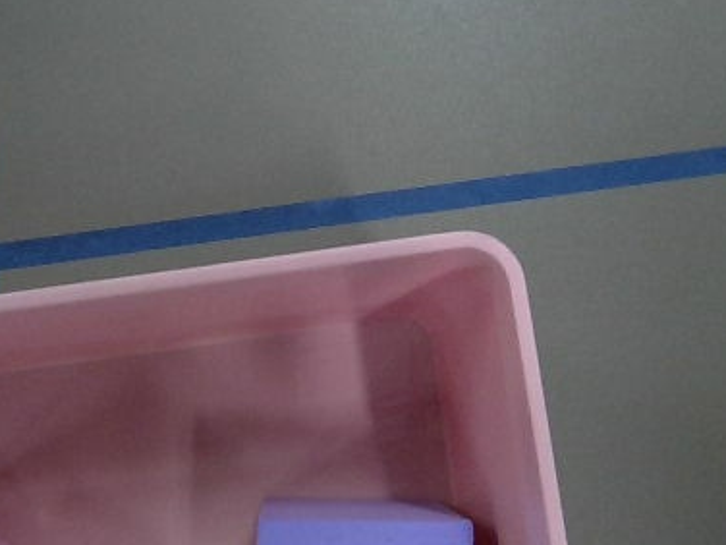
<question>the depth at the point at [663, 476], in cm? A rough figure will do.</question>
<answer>33 centimetres</answer>
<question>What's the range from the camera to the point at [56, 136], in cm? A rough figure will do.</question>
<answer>33 centimetres</answer>
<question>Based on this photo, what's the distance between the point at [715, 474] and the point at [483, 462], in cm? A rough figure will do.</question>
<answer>11 centimetres</answer>
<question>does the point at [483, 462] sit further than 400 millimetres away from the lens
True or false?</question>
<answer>false</answer>
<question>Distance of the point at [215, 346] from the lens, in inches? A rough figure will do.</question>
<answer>13 inches</answer>
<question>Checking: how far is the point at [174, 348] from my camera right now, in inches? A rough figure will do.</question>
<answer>12 inches</answer>
